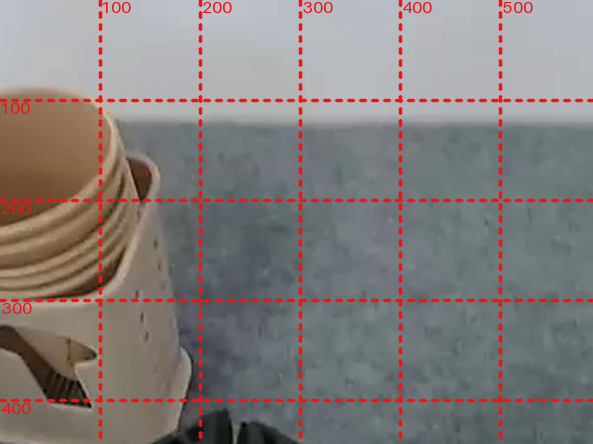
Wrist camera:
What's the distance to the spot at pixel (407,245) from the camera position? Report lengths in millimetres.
474 millimetres
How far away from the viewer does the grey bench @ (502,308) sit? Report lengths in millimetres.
448 millimetres
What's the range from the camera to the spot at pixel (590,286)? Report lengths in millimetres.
457 millimetres
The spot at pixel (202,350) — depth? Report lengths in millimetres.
429 millimetres
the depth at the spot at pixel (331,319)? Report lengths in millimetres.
442 millimetres
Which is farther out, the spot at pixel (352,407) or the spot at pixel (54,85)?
the spot at pixel (54,85)
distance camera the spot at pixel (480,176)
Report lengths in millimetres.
506 millimetres
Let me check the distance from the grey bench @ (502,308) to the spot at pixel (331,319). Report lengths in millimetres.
97 millimetres
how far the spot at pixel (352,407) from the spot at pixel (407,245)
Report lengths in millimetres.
112 millimetres
